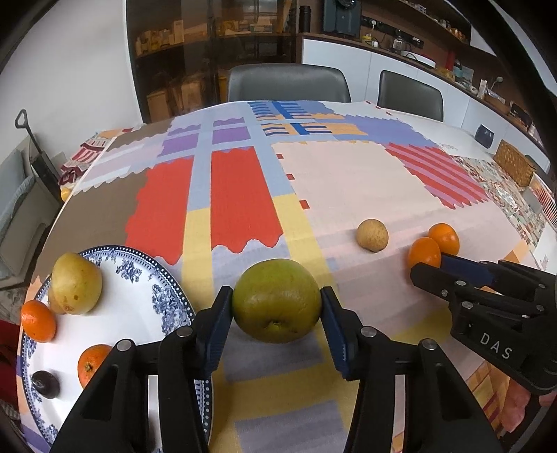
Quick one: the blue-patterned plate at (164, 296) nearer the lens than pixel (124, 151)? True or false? true
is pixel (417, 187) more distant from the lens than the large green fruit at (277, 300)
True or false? true
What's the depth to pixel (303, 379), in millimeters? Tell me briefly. The depth of pixel (303, 379) is 106 millimeters.
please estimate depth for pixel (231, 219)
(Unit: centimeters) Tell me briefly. Along the camera's viewing axis, pixel (231, 219) is 19.1 centimeters out.
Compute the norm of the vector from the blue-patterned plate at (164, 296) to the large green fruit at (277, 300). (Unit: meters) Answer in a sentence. Measured in 3D, the distance from the blue-patterned plate at (164, 296) to the large green fruit at (277, 300) is 0.084 meters.
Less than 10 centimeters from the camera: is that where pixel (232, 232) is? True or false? false
